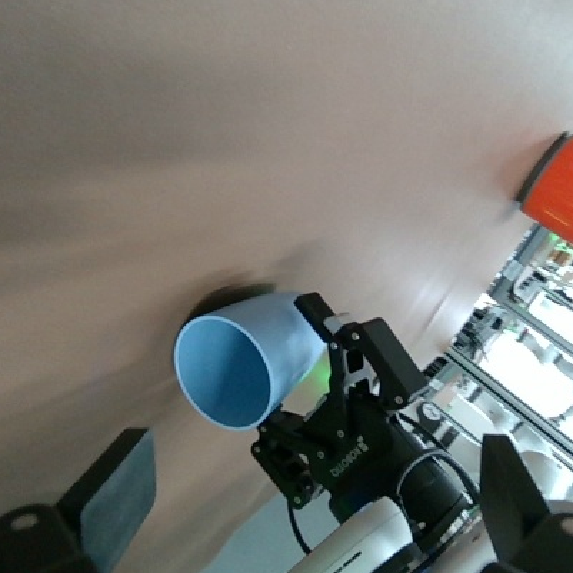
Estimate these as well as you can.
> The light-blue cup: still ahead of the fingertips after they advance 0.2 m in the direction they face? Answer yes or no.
yes
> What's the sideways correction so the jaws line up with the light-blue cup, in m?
0.088 m to the left
